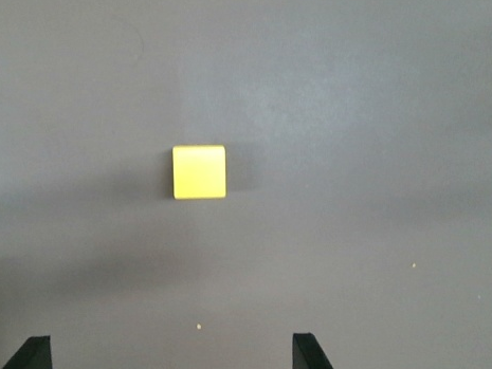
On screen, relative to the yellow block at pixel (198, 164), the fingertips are lower.
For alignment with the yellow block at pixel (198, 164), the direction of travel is right.
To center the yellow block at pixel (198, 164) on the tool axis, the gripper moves 0.012 m right and 0.060 m up.
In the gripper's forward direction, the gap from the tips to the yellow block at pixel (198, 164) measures 0.232 m.
